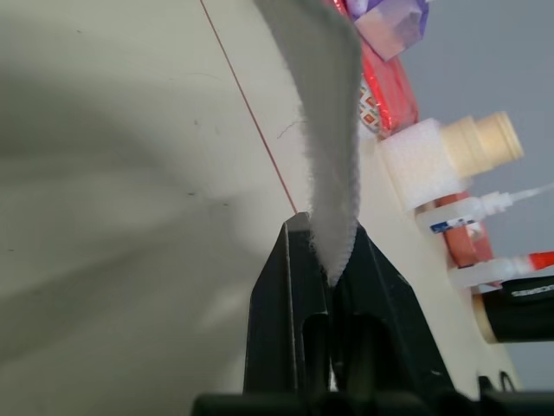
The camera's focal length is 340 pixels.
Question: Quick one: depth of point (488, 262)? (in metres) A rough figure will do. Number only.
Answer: 0.38

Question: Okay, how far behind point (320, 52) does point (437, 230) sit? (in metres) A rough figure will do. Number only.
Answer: 0.29

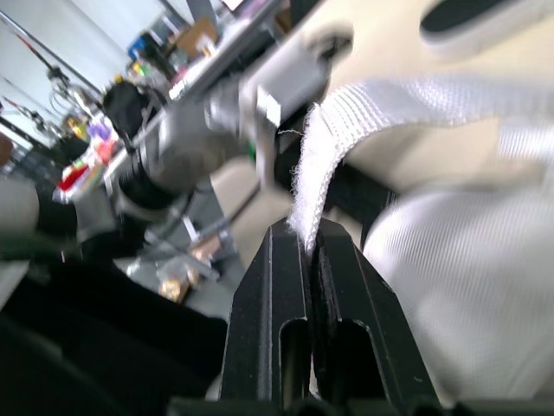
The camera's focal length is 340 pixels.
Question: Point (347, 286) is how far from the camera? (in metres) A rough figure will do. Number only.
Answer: 0.07

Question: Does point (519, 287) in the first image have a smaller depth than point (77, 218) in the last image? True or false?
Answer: false

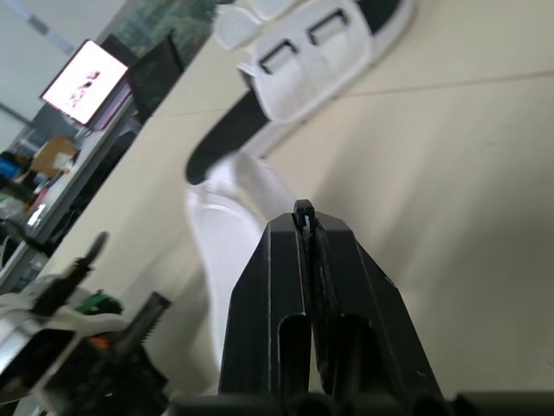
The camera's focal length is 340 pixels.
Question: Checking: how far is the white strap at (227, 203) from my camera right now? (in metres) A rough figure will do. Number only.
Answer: 0.12

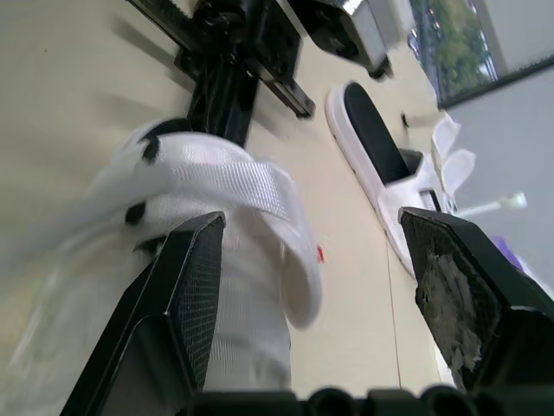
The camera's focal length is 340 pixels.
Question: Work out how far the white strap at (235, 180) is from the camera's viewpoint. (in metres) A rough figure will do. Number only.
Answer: 0.11

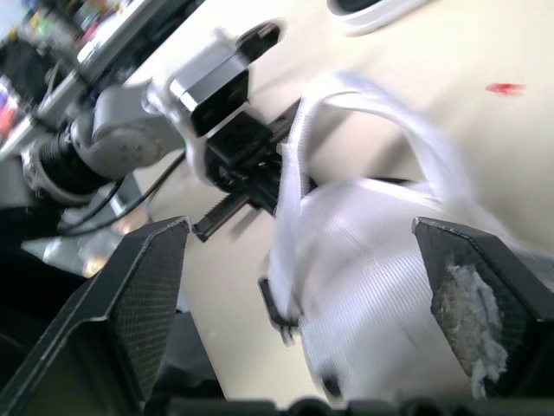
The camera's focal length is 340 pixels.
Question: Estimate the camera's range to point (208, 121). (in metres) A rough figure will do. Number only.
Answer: 0.20

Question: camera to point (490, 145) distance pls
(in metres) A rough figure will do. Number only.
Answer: 0.18

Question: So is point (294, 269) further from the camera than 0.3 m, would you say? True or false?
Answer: false

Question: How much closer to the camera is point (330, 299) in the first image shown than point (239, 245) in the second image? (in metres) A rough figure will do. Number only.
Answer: 0.28

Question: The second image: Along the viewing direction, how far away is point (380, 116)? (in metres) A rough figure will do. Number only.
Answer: 0.08

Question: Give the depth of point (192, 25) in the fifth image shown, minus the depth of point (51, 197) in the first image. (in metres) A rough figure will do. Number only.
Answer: 0.50

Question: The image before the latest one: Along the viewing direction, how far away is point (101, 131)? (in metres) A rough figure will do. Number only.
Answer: 0.15

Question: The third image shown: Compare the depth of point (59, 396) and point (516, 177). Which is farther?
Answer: point (59, 396)

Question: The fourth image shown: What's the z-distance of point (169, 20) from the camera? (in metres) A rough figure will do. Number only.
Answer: 0.16

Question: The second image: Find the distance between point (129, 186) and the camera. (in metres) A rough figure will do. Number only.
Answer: 0.31

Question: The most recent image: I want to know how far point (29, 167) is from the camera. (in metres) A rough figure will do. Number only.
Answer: 0.28

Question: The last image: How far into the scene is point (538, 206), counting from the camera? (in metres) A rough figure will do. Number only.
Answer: 0.16

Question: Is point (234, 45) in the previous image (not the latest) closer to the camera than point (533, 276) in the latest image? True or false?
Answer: false

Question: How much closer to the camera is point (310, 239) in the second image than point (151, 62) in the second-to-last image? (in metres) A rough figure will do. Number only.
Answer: 0.10

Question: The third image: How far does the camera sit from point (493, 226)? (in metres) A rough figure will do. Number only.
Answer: 0.14

